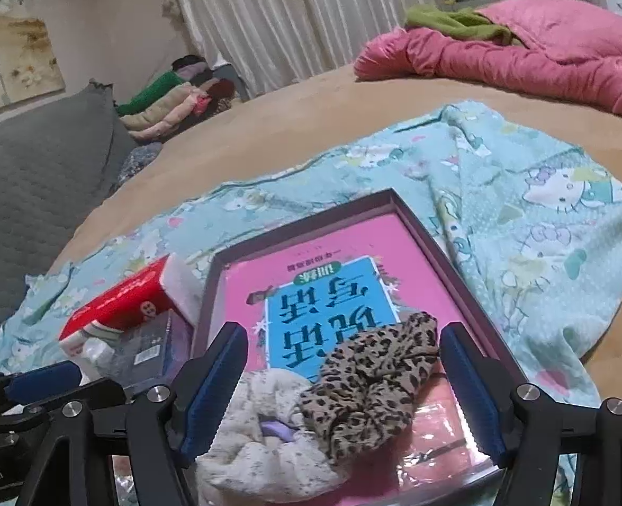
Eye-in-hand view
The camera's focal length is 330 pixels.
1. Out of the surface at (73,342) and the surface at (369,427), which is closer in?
The surface at (369,427), I think.
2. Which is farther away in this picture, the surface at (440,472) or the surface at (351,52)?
Farther: the surface at (351,52)
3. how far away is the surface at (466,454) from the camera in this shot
0.136 m or so.
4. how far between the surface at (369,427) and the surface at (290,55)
Approximately 2.901 m.
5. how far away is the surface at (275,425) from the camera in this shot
The depth is 0.181 m.
